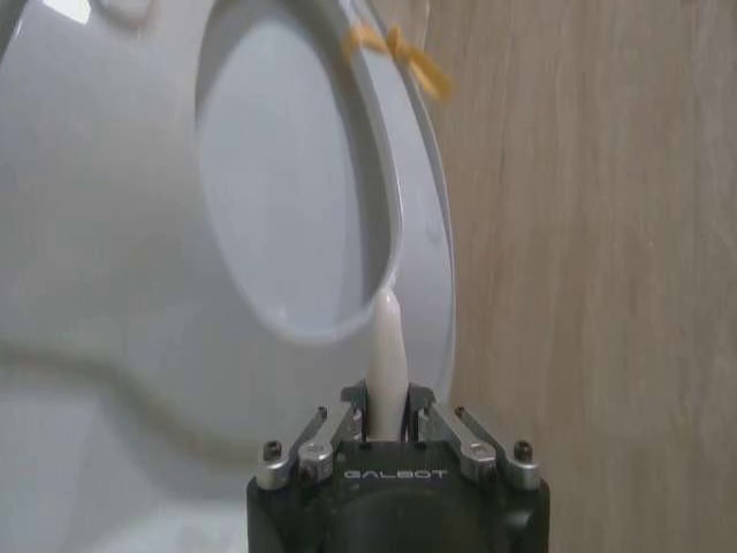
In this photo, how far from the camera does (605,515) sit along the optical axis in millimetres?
522

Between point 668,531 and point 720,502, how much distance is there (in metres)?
0.06

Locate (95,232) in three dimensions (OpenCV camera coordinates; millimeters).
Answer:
(-152, -20, 203)

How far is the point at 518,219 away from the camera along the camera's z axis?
28.12 inches

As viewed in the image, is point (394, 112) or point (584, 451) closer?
point (394, 112)

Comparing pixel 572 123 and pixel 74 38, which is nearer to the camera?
pixel 74 38

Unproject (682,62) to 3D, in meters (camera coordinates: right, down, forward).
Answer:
(0.489, -0.256, 0.576)

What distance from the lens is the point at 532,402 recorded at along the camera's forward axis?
62.6cm

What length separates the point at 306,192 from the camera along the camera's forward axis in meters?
0.39

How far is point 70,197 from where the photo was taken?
0.642 feet

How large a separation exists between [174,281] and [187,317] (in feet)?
0.06

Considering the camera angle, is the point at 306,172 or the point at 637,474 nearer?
the point at 306,172

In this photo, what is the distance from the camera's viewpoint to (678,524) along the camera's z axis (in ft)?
1.53

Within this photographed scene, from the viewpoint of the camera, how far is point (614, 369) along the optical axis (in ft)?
1.81

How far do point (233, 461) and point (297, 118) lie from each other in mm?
265

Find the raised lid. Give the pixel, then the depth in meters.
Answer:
(104, 209), 0.205 meters

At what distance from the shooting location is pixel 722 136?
20.45 inches

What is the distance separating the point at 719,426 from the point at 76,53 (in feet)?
2.27
